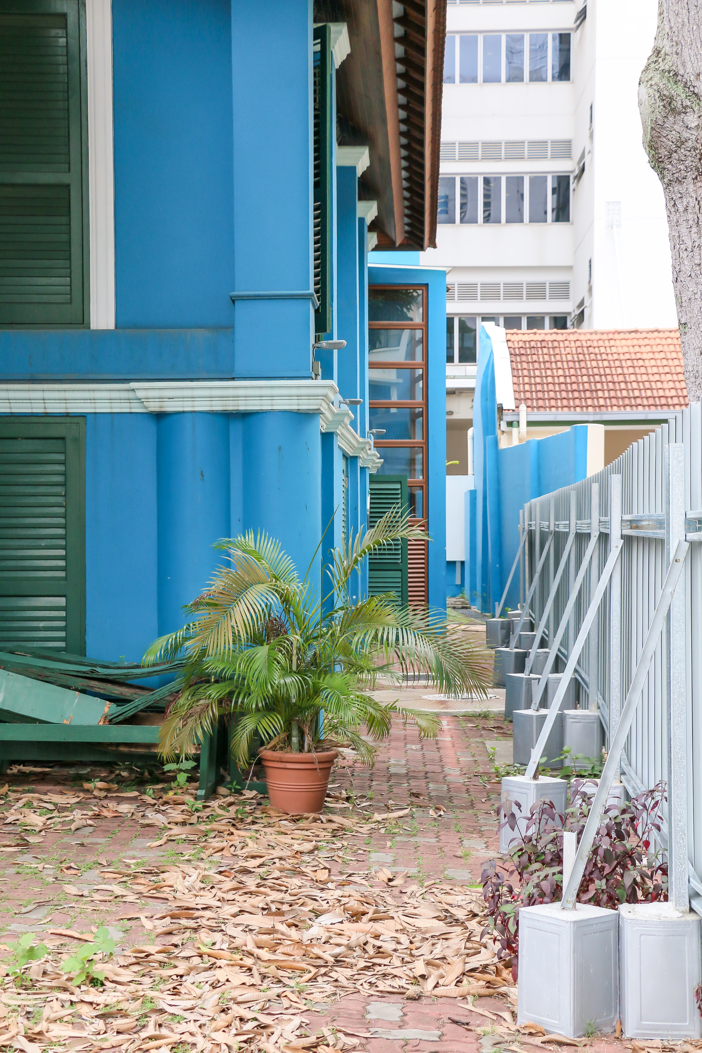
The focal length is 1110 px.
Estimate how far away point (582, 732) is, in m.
6.938
